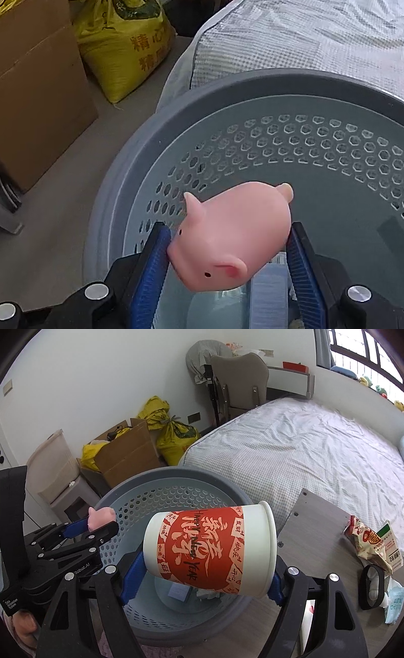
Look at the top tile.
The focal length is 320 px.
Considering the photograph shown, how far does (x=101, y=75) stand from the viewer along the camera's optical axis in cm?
114.3

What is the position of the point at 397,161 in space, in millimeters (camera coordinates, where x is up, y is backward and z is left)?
(1, -226, -161)

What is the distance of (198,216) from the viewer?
0.344 feet

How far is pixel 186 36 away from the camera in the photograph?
138.7cm

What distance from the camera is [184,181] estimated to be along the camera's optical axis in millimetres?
223

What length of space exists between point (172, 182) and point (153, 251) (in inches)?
4.23

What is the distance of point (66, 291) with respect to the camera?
2.455 ft

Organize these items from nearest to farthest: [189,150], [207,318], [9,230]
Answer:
[189,150], [207,318], [9,230]

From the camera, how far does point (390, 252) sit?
0.836ft

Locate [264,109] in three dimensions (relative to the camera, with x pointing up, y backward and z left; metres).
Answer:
(0.040, -0.226, -0.045)

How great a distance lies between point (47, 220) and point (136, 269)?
91.4 centimetres

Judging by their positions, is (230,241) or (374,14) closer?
(230,241)

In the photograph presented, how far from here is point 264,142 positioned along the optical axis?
0.828 ft

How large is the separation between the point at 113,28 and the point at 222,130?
1.000m

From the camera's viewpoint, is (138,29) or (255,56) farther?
(138,29)

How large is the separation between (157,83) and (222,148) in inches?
42.24

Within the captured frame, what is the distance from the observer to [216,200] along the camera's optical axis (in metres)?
0.113

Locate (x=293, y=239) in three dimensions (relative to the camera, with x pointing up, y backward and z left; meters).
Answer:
(-0.027, -0.107, -0.032)

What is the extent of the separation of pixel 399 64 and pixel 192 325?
494mm

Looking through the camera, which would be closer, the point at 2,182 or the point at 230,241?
the point at 230,241

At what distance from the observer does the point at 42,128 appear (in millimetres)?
881

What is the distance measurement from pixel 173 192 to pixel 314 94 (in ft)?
0.413

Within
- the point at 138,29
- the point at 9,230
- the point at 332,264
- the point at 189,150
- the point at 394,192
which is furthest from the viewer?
the point at 138,29
